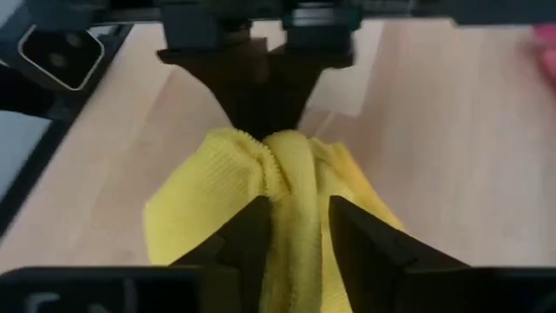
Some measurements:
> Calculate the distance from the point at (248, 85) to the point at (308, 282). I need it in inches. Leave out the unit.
3.1
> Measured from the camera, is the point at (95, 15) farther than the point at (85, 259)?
No.
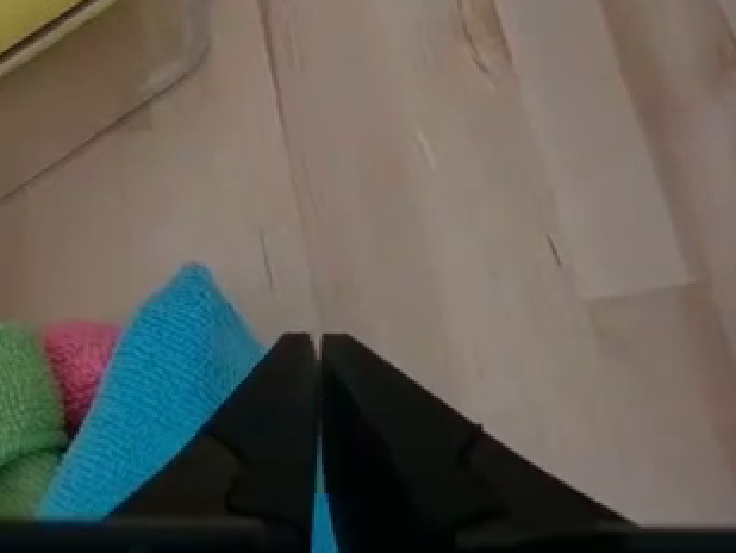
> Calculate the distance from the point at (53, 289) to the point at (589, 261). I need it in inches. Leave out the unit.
7.2
